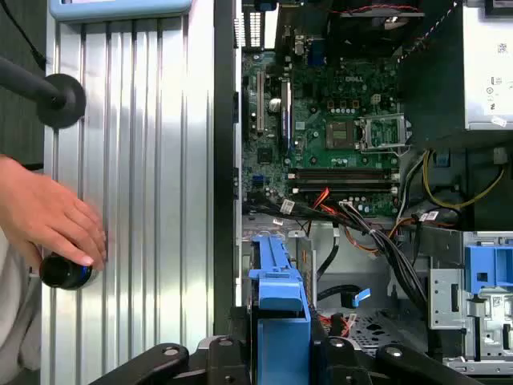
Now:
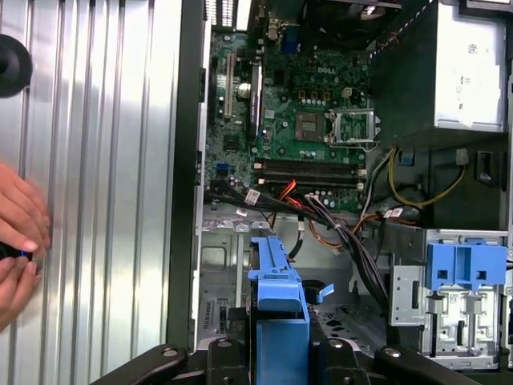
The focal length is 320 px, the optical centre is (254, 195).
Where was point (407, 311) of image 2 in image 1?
[447, 314]
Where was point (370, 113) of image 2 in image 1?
[401, 117]
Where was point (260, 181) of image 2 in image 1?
[295, 191]
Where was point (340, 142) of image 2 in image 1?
[371, 148]
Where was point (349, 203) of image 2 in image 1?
[384, 207]
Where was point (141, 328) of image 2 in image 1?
[189, 333]
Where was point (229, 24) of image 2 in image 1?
[257, 44]
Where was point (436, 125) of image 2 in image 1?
[467, 127]
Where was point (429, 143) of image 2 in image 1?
[464, 144]
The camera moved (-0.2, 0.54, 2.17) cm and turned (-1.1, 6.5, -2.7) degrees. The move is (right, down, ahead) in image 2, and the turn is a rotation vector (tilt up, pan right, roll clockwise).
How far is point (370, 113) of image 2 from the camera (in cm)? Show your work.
Match in image 1: (401, 117)
Lens distortion: small
With the camera's turn undone = (401, 117) rotated by (1.1, -6.5, 2.7) degrees = (363, 120)
Parallax in x = 363 - 370 = -7 px, too small to triangulate
Depth: about 44.0 cm
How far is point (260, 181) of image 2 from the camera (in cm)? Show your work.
Match in image 1: (295, 191)
Lens distortion: small
With the camera's turn undone = (295, 191) rotated by (1.1, -6.5, 2.7) degrees = (259, 186)
Parallax in y = 186 - 181 = 5 px, too small to triangulate
Depth: about 42.2 cm
